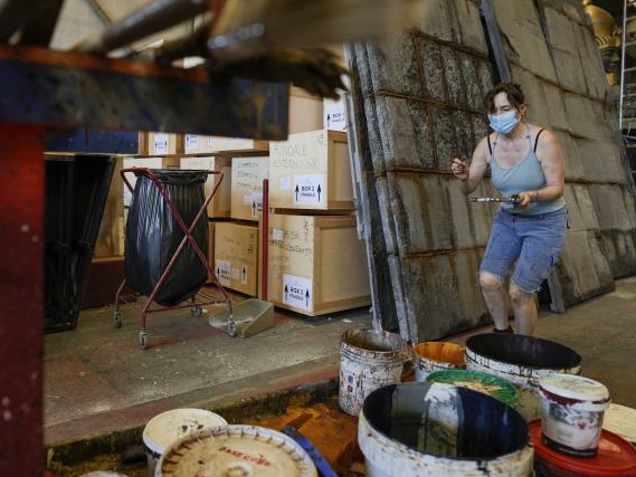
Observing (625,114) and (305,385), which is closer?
(305,385)

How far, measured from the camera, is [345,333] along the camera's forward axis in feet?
8.30

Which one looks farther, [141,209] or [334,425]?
[141,209]

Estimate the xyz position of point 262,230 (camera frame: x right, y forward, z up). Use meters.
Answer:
(-0.52, 4.22, 0.08)

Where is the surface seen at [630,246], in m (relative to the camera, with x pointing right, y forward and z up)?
(4.00, 6.71, -0.07)

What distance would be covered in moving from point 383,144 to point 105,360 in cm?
245

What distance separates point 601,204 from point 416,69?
3657 mm

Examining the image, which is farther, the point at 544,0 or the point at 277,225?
the point at 544,0

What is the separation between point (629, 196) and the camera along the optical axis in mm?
6925

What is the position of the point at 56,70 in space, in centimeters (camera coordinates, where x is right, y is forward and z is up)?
(-47, 77, 30)

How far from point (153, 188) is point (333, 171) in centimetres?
145

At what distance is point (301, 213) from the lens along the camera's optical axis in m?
4.16

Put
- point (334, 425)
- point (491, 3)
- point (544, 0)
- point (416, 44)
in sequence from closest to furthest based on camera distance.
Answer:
1. point (334, 425)
2. point (416, 44)
3. point (491, 3)
4. point (544, 0)

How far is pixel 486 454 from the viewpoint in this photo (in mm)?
1717

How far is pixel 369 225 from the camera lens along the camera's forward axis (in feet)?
11.5

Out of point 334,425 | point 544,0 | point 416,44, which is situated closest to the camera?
point 334,425

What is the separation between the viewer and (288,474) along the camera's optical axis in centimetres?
134

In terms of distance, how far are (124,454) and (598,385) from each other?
5.54 feet

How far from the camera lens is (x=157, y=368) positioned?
294cm

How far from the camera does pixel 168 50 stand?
0.88 meters

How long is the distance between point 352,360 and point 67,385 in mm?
1616

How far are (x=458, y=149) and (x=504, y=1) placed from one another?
2.07 meters

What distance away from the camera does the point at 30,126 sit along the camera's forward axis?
2.68 ft
